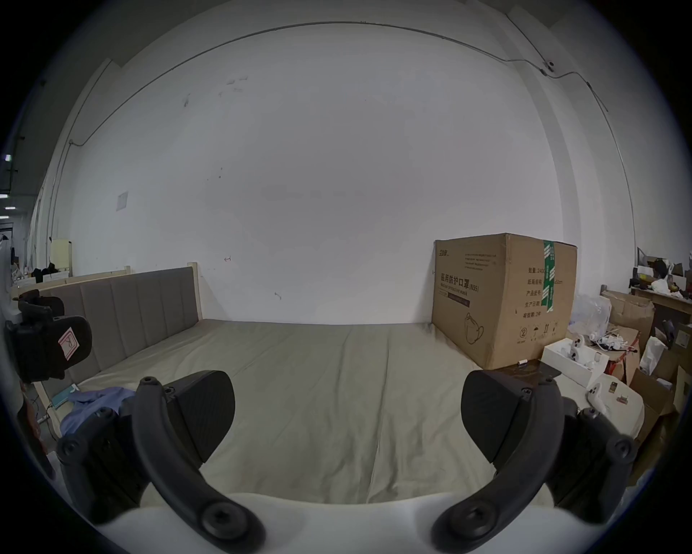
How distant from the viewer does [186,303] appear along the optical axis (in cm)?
99.3

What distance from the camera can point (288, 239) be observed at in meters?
1.12

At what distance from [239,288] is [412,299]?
104.8 centimetres

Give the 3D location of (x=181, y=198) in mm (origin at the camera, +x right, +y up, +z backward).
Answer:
(-1172, 560, -1074)

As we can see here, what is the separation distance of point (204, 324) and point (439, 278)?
1432mm

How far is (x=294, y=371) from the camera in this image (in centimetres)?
65.1

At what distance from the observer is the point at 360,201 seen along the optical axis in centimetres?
108.5

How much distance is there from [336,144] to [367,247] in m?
0.65

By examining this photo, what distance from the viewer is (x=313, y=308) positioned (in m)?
1.16

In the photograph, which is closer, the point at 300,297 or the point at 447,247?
the point at 447,247

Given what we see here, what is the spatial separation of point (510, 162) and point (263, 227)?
1721mm

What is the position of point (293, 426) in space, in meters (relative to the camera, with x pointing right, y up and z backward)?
(-0.126, -0.357, -0.398)

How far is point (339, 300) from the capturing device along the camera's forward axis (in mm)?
1155

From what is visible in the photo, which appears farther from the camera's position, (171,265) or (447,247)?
(171,265)

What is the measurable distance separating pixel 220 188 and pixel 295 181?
1.701 feet

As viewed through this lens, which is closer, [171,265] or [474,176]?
[474,176]

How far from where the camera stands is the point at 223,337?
0.90m

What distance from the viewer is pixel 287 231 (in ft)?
3.65

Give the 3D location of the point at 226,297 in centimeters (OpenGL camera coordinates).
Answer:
(-75.9, -12.5, -115.7)

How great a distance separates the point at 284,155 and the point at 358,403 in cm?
128.0

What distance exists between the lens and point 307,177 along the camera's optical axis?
107.3 cm
